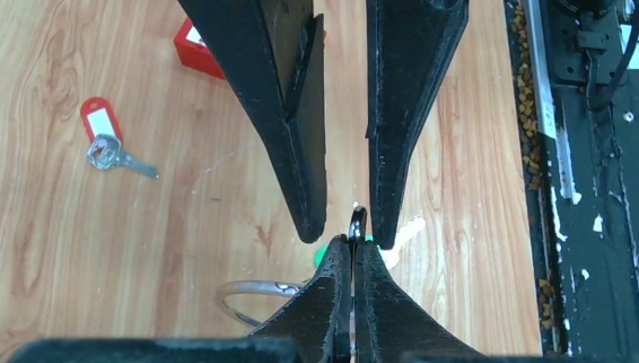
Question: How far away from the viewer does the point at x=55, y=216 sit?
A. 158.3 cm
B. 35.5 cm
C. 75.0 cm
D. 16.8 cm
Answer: B

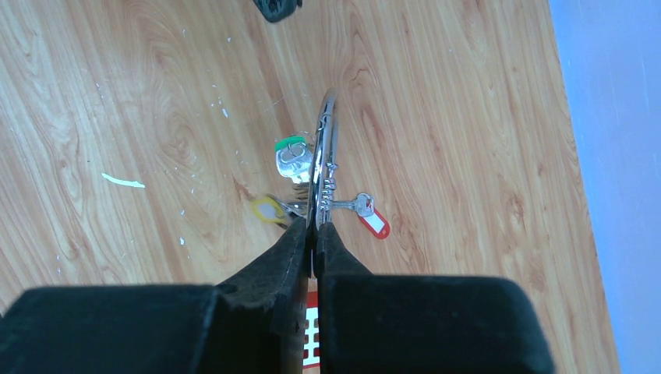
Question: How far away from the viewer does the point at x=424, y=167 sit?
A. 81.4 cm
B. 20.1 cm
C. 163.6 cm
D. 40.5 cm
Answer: D

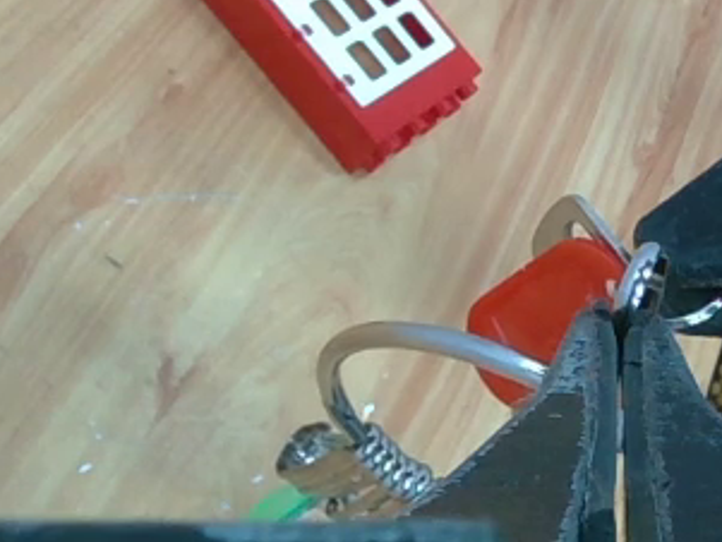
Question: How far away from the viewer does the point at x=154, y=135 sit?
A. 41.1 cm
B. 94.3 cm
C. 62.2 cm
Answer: A

